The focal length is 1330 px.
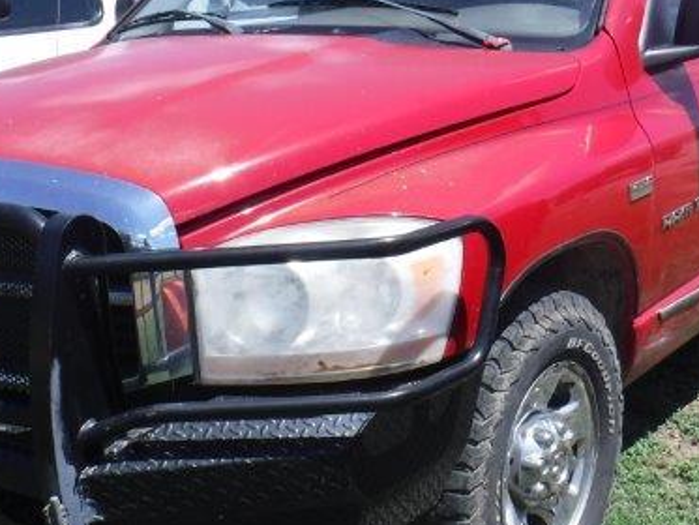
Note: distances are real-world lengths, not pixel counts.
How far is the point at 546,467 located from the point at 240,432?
0.99m

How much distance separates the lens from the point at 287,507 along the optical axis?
2.52 metres

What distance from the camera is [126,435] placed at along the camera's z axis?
98.8 inches

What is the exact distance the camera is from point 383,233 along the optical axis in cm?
265

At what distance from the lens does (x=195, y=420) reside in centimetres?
250

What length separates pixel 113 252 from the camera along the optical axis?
8.35 ft

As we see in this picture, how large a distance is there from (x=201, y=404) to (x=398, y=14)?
5.24 feet

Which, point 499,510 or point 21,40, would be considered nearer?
point 499,510

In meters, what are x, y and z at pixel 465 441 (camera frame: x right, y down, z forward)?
(0.24, 0.38, 2.78)

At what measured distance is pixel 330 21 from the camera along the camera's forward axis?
3780 mm

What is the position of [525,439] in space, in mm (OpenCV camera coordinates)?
(419, 422, 3156)

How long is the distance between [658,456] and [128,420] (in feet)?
7.50

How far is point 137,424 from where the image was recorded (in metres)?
2.50

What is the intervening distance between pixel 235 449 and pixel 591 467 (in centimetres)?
127

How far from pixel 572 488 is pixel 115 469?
4.48 ft

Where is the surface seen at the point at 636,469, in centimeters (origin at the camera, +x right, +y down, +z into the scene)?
(89, 65, 414)

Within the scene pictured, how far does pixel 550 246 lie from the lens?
3058 mm

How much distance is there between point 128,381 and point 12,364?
27cm

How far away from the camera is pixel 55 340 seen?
7.92 ft

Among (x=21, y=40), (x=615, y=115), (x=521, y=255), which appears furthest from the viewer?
(x=21, y=40)

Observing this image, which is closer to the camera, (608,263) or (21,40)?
(608,263)

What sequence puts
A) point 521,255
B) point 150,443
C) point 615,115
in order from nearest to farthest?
point 150,443, point 521,255, point 615,115
